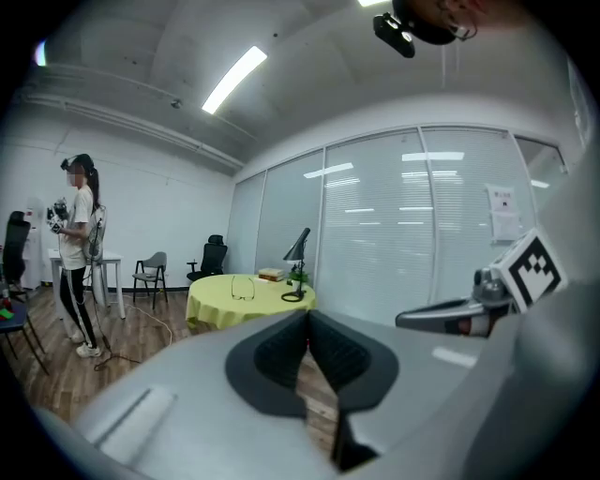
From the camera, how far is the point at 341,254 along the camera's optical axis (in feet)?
4.519

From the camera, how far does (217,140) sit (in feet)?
7.990

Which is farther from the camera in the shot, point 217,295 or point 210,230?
point 210,230

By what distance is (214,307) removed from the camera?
0.624 meters

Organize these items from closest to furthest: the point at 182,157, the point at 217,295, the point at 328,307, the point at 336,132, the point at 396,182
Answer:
1. the point at 217,295
2. the point at 396,182
3. the point at 328,307
4. the point at 336,132
5. the point at 182,157

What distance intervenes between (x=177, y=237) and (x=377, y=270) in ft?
10.585

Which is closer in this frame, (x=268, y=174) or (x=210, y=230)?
(x=268, y=174)

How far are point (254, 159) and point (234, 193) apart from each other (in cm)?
86.2

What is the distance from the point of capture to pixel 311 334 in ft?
0.314

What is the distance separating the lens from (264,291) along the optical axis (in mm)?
1026

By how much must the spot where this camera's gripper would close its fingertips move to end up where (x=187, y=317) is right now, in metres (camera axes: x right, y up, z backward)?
(-0.732, -0.447, -0.567)

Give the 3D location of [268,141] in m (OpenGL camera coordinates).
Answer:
(-0.664, 1.901, -2.401)

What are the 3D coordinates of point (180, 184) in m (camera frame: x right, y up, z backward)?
(-2.384, 1.058, -2.150)

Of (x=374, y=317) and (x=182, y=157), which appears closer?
(x=374, y=317)

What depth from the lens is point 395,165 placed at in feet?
3.749

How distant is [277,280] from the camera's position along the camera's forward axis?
1377mm

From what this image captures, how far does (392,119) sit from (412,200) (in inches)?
39.65

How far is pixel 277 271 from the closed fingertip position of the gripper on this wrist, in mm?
1390

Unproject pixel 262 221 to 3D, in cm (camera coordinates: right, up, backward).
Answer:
(-61.5, 25.7, -213.6)

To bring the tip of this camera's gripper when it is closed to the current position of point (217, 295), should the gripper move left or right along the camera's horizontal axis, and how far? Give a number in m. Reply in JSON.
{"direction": "left", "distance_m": 0.550}

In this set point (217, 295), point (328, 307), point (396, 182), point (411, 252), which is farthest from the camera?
point (328, 307)

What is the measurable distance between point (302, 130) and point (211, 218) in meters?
2.448

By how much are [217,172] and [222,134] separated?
877 mm

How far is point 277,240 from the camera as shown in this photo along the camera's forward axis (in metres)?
1.892

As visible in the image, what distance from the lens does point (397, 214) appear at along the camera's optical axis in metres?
1.115

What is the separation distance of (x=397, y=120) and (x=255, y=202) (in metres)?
2.332

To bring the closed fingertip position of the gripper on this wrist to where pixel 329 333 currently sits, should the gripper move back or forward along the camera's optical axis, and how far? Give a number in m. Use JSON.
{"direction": "back", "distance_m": 0.033}
